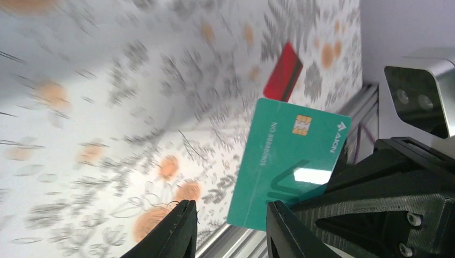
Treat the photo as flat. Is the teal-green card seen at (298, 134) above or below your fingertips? The teal-green card seen at (298, 134) appears above the fingertips in the photo.
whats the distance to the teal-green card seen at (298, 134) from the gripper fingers From the fingertips, the distance to the teal-green card seen at (298, 134) comes to 60mm.
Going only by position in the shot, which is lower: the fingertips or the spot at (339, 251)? In the shot, the spot at (339, 251) appears lower than the fingertips.
